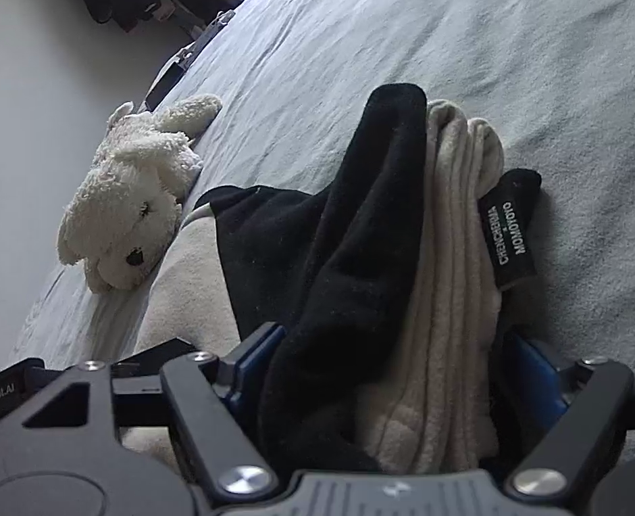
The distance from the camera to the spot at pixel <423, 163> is 12.6 centimetres.
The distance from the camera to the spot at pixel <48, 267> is 185.2 centimetres.
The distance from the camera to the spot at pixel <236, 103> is 59.8 centimetres.
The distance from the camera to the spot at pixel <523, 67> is 20.5 centimetres.
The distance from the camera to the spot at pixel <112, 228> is 46.3 centimetres.
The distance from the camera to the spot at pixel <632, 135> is 14.1 centimetres.
